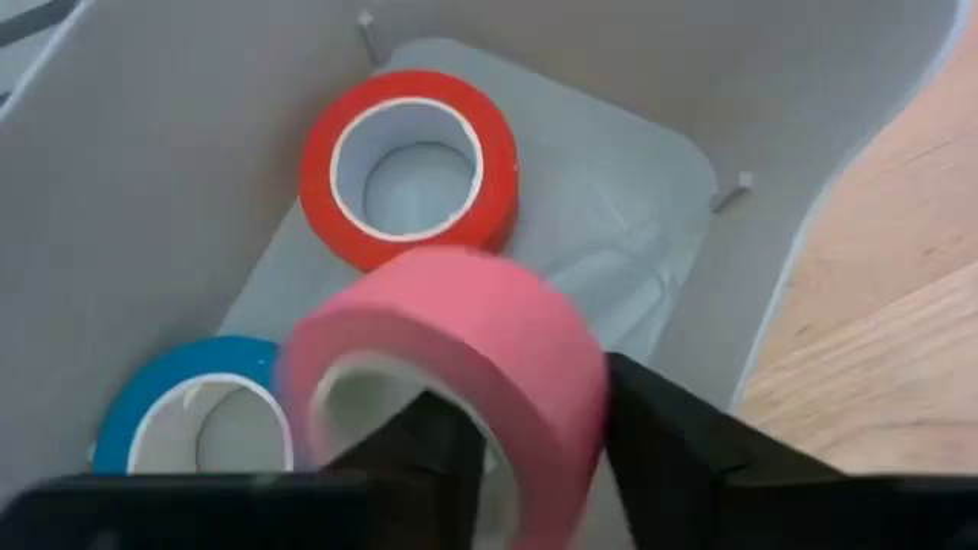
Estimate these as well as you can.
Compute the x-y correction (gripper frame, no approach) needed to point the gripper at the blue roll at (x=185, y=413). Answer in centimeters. Move the gripper 9.6 centimeters to the left and 2.6 centimeters down.
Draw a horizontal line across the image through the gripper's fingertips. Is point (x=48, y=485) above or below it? In the image, point (x=48, y=485) is below the gripper's fingertips.
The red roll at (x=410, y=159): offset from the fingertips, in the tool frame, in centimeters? In the tool frame, the offset from the fingertips to the red roll at (x=410, y=159) is 3.6 centimeters to the left, 3.8 centimeters up and 6.2 centimeters forward.
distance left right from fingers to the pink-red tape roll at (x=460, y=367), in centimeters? Estimate: 1.5 centimeters to the left.
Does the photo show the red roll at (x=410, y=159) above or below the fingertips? The red roll at (x=410, y=159) appears above the fingertips in the photo.
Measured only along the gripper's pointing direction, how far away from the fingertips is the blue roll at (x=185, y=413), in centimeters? About 1.9 centimeters, forward only.
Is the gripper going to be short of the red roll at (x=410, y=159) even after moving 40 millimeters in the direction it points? Yes.
